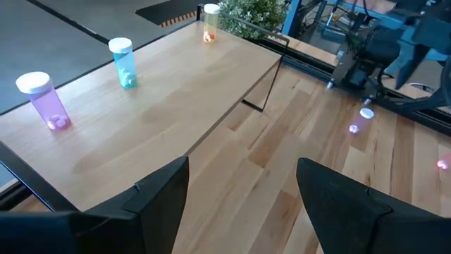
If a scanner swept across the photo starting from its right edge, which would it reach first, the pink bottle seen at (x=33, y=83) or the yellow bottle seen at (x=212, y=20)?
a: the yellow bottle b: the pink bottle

a: the yellow bottle

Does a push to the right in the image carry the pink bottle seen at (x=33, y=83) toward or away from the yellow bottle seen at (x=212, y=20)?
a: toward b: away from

a: toward

